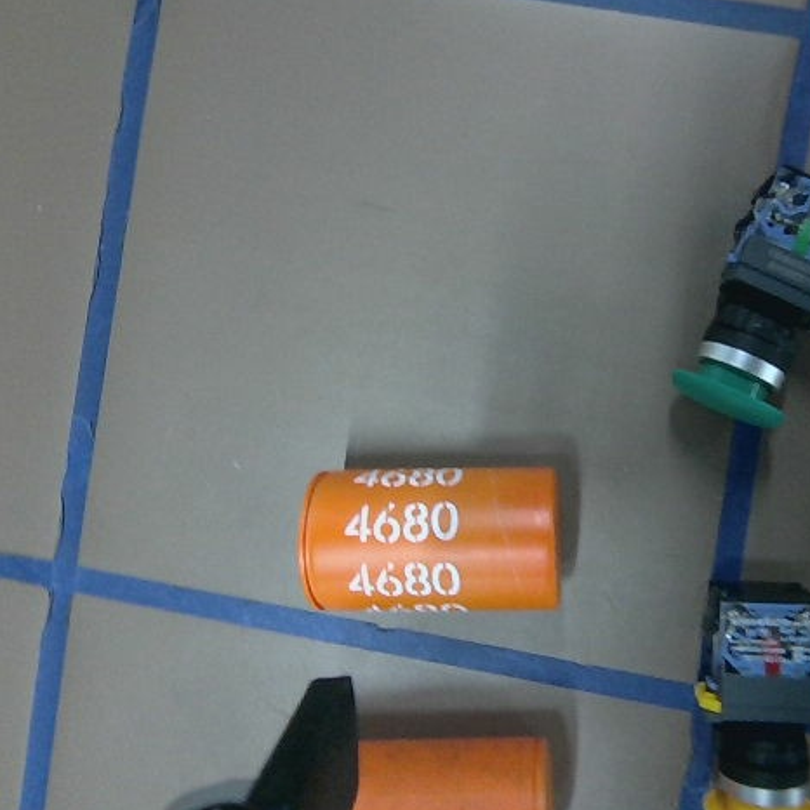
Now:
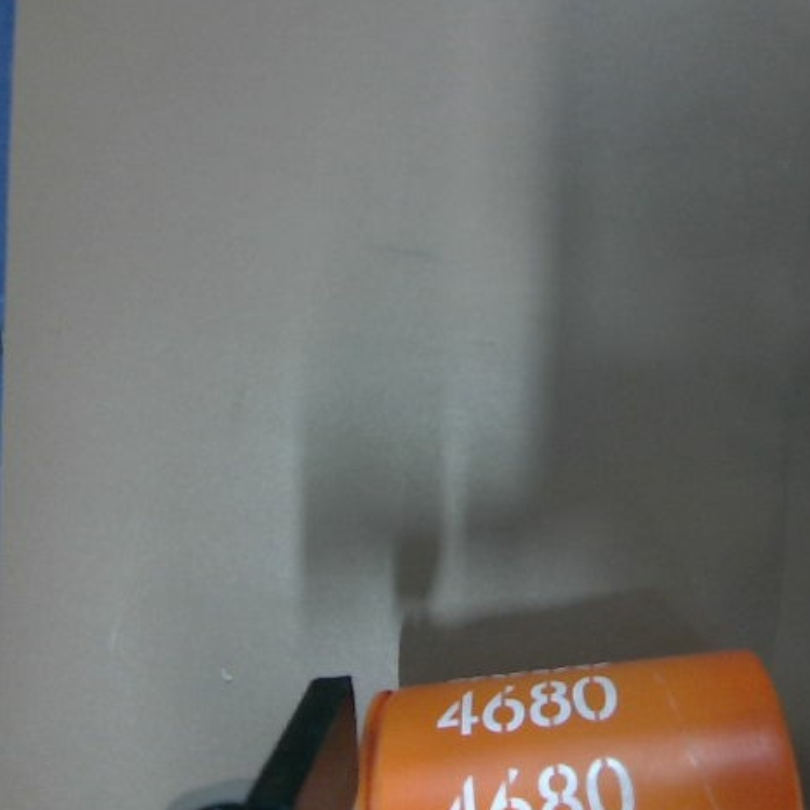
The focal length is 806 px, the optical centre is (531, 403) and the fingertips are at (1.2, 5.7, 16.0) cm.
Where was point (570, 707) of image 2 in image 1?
[433, 479]
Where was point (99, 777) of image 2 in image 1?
[149, 522]
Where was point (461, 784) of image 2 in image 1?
[361, 508]
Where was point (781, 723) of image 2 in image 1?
[556, 505]
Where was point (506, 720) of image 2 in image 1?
[394, 481]
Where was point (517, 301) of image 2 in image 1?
[440, 242]
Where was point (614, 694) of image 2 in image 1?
[460, 474]
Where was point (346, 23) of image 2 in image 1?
[354, 63]
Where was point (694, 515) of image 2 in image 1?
[540, 390]
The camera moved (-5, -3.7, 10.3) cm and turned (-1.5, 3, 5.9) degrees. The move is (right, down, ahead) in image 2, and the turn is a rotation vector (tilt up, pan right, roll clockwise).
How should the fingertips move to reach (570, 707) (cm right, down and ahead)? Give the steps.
Match in image 1: (433, 479)
Lens distortion: small
With the camera's turn undone = (433, 479) rotated by (1.5, -3, -5.9) degrees = (398, 470)
Disparity in y = 470 − 707 = -237 px
Pixels from centre = 470 − 403 = 67 px
Depth = (focal length × move down − pixels from centre × move ahead) / disparity = (806 × (-3.7) − 67 × 10.3) / (-237) = (-2982.2 − 690.1) / (-237) = -3672.3 / (-237) = 15.5 cm
Right of the camera = (x − centre x) × depth / focal length = (570 − 531) × 15.5 / 806 = 0.8 cm
Down from the camera = (y − centre y) × depth / focal length = (707 − 403) × 15.5 / 806 = 5.8 cm
From the fingertips = (right, down, depth) − fingertips = (0.8, 5.8, 15.5) − (1.2, 5.7, 16.0) = (-0.4, 0.1, -0.5) cm
Between the fingers? yes
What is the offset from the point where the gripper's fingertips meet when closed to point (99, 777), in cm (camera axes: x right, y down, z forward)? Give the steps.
Match in image 1: (149, 522)
Lens distortion: small
With the camera's turn undone = (149, 522) rotated by (1.5, -3, -5.9) degrees = (111, 545)
Disparity in y = 545 − 777 = -232 px
Pixels from centre = 545 − 403 = 142 px
Depth = (focal length × move down − pixels from centre × move ahead) / disparity = (806 × (-3.7) − 142 × 10.3) / (-232) = (-2982.2 − 1462.6) / (-232) = -4444.8 / (-232) = 19.2 cm
Right of the camera = (x − centre x) × depth / focal length = (99 − 531) × 19.2 / 806 = -10.3 cm
Down from the camera = (y − centre y) × depth / focal length = (777 − 403) × 19.2 / 806 = 8.9 cm
From the fingertips = (right, down, depth) − fingertips = (-10.3, 8.9, 19.2) − (1.2, 5.7, 16.0) = (-11.5, 3.2, 3.2) cm
Between the fingers? no
